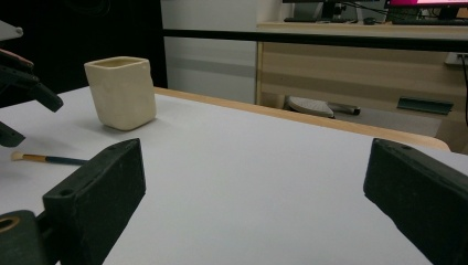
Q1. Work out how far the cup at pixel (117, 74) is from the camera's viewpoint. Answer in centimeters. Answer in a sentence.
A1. Seen from the camera, the cup at pixel (117, 74) lies at a depth of 35.2 centimeters.

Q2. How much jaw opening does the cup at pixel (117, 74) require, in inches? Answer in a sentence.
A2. The width across the cup at pixel (117, 74) works out to 3.8 inches.

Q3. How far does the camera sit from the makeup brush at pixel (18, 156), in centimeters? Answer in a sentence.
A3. The makeup brush at pixel (18, 156) sits 32.4 centimeters from the camera.

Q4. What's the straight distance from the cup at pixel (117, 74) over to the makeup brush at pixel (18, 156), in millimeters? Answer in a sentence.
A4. Measured in 3D, the distance from the cup at pixel (117, 74) to the makeup brush at pixel (18, 156) is 172 millimeters.

